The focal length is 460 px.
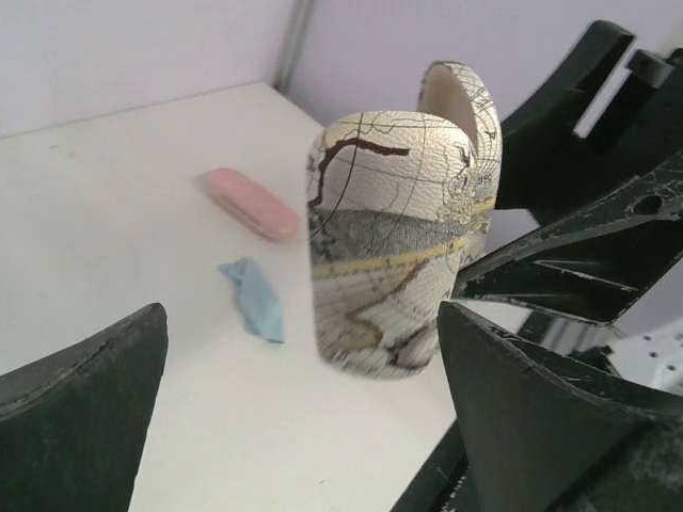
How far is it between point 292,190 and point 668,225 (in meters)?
0.616

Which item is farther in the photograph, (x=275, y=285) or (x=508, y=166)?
(x=275, y=285)

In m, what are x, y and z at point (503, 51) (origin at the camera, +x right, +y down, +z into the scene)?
(0.251, -0.319, 0.737)

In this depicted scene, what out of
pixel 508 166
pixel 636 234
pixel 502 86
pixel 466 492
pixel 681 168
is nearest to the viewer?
pixel 681 168

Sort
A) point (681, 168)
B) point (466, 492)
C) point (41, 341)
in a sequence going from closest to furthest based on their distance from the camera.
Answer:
point (681, 168) → point (41, 341) → point (466, 492)

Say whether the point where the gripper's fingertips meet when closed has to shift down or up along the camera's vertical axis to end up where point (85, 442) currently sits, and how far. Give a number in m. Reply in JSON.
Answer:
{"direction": "down", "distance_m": 0.019}

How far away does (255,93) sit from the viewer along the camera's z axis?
931mm

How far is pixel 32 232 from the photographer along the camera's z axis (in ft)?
1.754

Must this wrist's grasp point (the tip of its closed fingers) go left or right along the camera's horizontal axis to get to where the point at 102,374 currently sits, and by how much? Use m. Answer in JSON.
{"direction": "left", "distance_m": 0.039}

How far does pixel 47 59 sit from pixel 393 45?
559 mm

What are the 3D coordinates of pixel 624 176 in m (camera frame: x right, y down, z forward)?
(0.129, -0.036, 0.218)

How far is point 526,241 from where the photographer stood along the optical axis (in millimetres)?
199

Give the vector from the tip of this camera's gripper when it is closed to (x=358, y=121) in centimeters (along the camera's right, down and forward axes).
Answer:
(1.8, -6.4, 0.6)

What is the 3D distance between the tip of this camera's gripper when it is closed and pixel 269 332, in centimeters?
41.6

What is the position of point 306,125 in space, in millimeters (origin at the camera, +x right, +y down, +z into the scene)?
(-71, -260, 917)

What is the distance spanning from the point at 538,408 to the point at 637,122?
18.0 cm

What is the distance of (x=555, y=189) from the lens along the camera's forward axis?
0.255 m

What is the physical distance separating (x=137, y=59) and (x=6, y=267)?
392 mm

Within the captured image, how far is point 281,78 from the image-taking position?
99.6 centimetres

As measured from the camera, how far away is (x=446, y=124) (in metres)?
0.156

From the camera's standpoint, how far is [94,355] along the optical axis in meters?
0.094

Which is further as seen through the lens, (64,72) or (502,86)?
(502,86)

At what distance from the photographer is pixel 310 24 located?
3.017 feet

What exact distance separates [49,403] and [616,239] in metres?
0.212

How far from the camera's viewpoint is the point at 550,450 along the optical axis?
0.084m

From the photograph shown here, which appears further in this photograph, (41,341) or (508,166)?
(41,341)

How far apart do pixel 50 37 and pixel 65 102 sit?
100 millimetres
